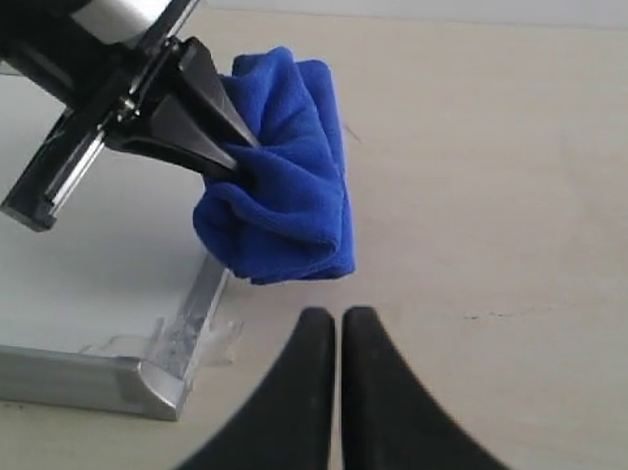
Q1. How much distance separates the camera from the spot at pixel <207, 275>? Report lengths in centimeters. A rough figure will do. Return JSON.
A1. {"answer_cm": 37}

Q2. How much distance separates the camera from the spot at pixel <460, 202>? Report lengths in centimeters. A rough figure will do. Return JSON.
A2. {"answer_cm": 41}

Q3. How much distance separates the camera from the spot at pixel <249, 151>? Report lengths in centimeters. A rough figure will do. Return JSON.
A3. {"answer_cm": 30}

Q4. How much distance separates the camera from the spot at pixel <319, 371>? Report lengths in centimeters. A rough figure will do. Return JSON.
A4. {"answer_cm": 9}

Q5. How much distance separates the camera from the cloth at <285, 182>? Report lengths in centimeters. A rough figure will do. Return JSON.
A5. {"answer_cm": 29}

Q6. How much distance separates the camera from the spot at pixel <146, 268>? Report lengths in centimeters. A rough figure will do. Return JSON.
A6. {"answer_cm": 37}

